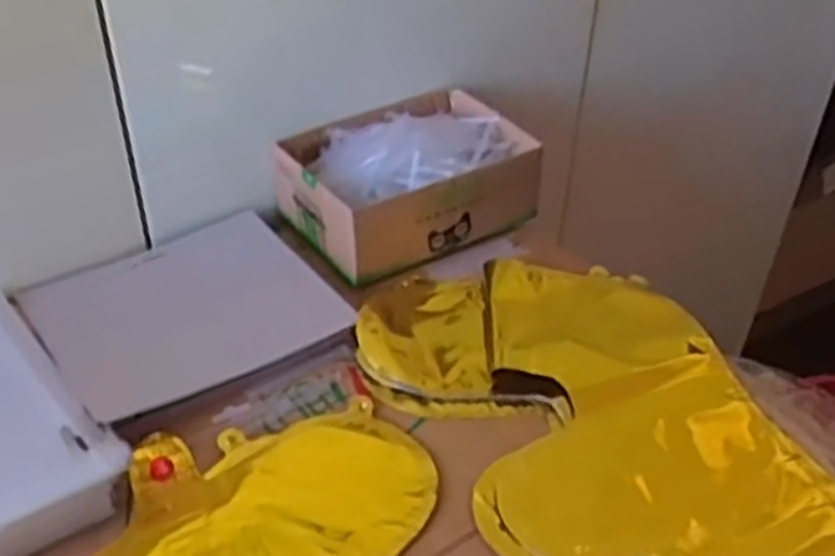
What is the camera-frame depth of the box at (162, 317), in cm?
68.1
